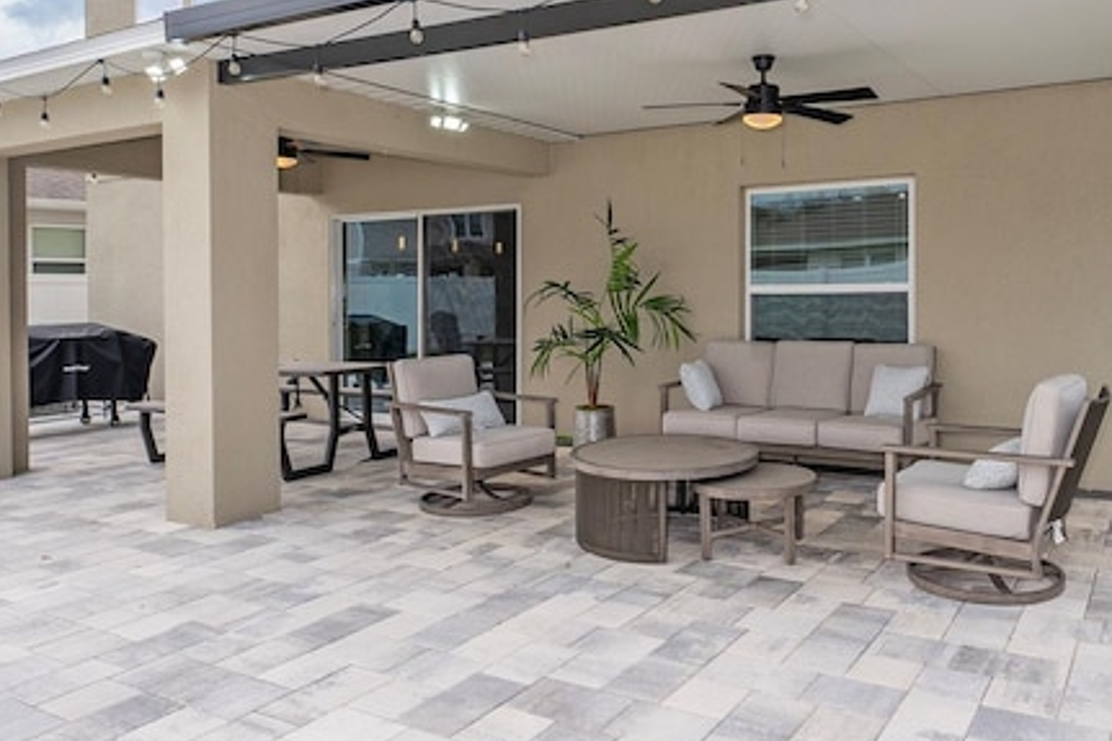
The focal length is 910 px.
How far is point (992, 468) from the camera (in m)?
4.395
